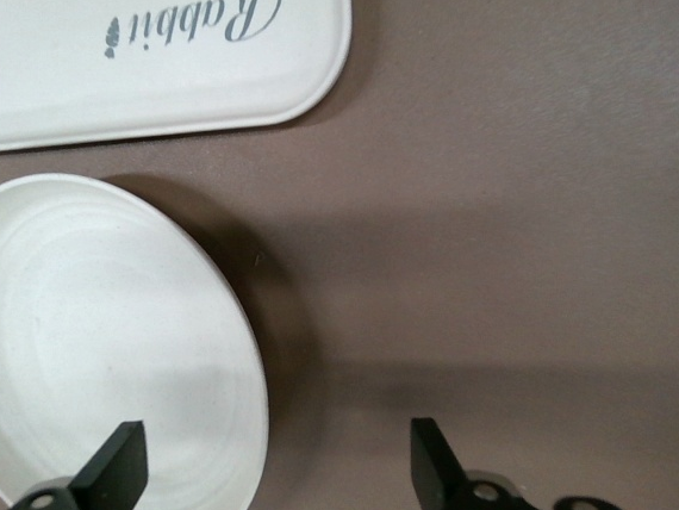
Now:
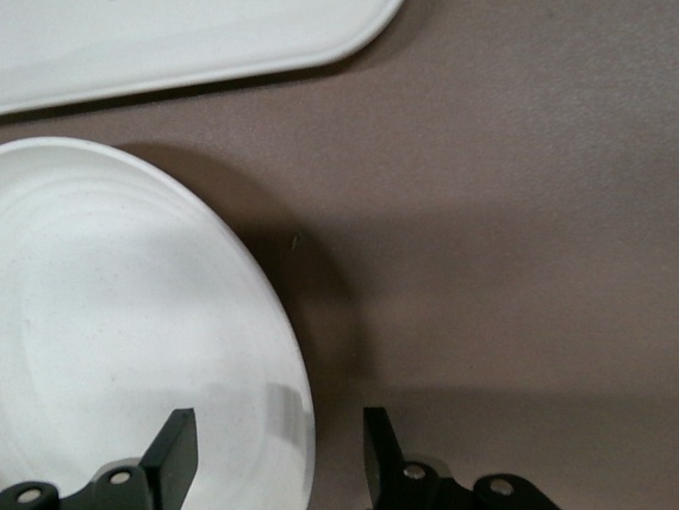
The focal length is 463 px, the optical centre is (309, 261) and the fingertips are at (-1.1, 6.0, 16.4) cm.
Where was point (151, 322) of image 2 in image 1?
[140, 320]
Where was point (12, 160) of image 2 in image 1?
[25, 189]
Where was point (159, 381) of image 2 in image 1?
[147, 368]
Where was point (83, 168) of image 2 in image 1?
[85, 196]
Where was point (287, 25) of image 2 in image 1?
[252, 88]
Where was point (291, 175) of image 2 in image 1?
[255, 204]
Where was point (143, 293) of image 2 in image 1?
[134, 296]
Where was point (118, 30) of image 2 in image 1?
[116, 84]
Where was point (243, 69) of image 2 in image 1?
[215, 124]
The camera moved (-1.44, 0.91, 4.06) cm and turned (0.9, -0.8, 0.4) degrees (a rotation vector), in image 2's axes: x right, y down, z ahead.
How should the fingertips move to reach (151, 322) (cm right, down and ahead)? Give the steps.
Same point in image 1: (140, 320)
Lens distortion: small
With the camera's turn undone = (140, 320) rotated by (-0.9, 0.8, -0.4) degrees = (147, 328)
Shift in y = 328 − 322 = 6 px, too small to triangulate
Depth ≈ 18.8 cm
Right of the camera = (x − centre x) × depth / focal length = (151 − 309) × 18.8 / 463 = -6.4 cm
Down from the camera = (y − centre y) × depth / focal length = (322 − 261) × 18.8 / 463 = 2.5 cm
Offset = (right, down, depth) − fingertips = (-6.4, 2.5, 18.8) − (-1.1, 6.0, 16.4) = (-5.3, -3.5, 2.4) cm
Would closing now pinch that exact spot? no
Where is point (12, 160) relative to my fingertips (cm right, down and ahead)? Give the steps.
Same point in image 1: (25, 189)
Lens distortion: small
With the camera's turn undone = (25, 189) rotated by (-0.9, 0.8, -0.4) degrees = (34, 199)
Shift in y = 199 − 160 = 39 px
Pixels from centre = 199 − 261 = -62 px
Depth = (focal length × move down − pixels from centre × move ahead) / shift = (463 × 0.91 − (-62) × 4.06) / 39 = (421.33 − (-251.72)) / 39 = 673.05 / 39 = 17.3 cm
Right of the camera = (x − centre x) × depth / focal length = (12 − 309) × 17.3 / 463 = -11.1 cm
Down from the camera = (y − centre y) × depth / focal length = (160 − 261) × 17.3 / 463 = -3.8 cm
Offset = (right, down, depth) − fingertips = (-11.1, -3.8, 17.3) − (-1.1, 6.0, 16.4) = (-10.0, -9.8, 0.9) cm
Would closing now pinch that exact spot? no
